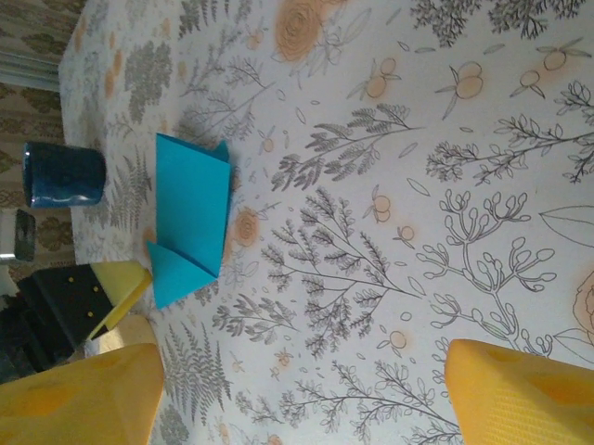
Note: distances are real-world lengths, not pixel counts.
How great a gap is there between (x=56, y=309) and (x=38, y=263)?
0.547m

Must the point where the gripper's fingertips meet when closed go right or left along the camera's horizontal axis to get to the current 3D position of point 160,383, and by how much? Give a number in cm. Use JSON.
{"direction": "left", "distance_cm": 3.8}

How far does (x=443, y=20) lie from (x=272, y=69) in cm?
11.8

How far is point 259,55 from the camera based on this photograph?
25.2cm

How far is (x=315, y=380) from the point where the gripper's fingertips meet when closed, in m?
0.150

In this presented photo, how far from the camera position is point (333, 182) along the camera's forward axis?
0.209m

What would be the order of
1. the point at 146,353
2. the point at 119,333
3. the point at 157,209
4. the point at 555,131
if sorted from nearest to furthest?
the point at 146,353 → the point at 555,131 → the point at 157,209 → the point at 119,333

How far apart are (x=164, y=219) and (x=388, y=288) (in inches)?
9.22

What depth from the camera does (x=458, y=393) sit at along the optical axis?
0.088 m

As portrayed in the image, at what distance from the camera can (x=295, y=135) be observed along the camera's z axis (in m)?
0.230

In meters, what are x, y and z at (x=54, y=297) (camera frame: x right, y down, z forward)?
(-0.167, 0.051, 0.244)

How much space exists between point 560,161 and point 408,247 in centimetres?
7.1

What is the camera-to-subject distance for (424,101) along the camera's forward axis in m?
0.168

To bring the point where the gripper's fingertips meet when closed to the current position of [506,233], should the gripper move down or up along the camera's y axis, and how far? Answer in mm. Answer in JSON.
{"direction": "up", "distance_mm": 31}

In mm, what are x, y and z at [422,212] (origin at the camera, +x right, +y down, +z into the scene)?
(58, -4, 171)

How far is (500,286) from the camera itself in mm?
148

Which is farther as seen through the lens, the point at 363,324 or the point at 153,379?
the point at 363,324

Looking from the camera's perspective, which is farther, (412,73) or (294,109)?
(294,109)

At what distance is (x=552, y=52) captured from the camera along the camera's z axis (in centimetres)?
13.1

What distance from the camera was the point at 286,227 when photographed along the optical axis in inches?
9.48

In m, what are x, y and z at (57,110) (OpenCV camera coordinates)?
(-0.501, -0.230, 0.740)

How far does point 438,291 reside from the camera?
0.167 metres

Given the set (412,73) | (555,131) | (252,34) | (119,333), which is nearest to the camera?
(555,131)

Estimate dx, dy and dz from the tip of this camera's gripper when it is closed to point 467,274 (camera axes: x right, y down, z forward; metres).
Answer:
(0.072, -0.013, 0.064)

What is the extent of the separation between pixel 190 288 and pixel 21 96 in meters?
0.654

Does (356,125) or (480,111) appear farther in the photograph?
(356,125)

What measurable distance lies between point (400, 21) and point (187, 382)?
0.355 m
